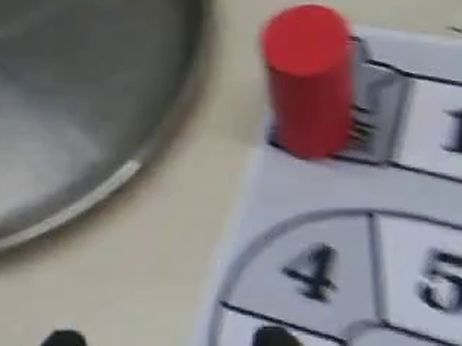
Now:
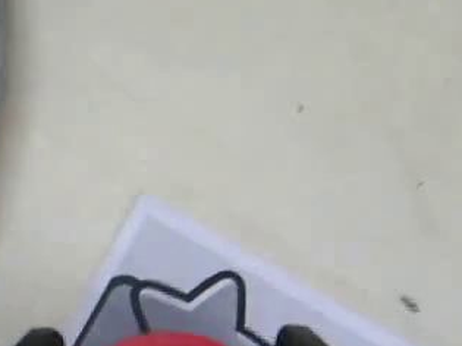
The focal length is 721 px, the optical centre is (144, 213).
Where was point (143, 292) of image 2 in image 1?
hidden
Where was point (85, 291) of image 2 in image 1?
hidden
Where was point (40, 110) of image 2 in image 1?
[240, 6]
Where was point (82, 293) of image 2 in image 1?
hidden
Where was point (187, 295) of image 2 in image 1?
hidden
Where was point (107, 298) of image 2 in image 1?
hidden
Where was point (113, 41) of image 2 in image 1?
out of view
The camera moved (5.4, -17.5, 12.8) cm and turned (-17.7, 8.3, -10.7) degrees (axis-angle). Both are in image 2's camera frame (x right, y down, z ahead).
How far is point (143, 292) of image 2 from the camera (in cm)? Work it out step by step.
Match in image 1: hidden, so can't triangulate
Estimated depth ≈ 18.0 cm
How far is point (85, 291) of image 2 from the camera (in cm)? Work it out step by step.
Match in image 1: hidden, so can't triangulate
Estimated depth ≈ 18.0 cm
